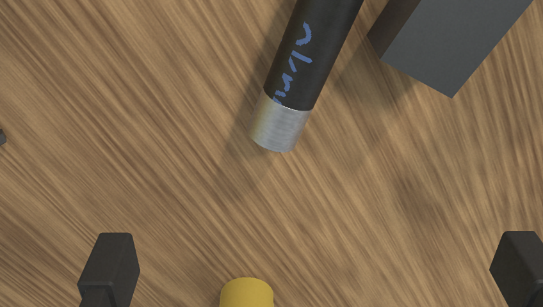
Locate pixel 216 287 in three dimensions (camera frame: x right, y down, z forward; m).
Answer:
(-0.030, 0.074, 0.248)

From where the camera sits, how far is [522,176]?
20.7 cm

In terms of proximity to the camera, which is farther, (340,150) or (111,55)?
(340,150)

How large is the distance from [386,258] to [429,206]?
0.038 metres

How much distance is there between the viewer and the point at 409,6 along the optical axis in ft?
0.476

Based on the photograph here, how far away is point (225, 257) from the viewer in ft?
0.772

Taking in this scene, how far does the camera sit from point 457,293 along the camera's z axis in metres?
0.251

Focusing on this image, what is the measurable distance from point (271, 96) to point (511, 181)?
0.124m

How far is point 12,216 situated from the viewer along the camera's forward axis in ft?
0.720

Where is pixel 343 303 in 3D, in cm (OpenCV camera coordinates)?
(4.1, 8.5, 25.6)

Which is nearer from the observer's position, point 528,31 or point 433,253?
point 528,31

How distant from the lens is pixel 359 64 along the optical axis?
0.580ft

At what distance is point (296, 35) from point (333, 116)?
0.157ft

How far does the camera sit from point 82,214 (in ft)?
0.718

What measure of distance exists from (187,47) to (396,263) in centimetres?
15.4

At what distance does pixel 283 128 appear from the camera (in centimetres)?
16.9

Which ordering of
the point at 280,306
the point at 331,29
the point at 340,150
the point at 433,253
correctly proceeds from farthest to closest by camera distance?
1. the point at 280,306
2. the point at 433,253
3. the point at 340,150
4. the point at 331,29
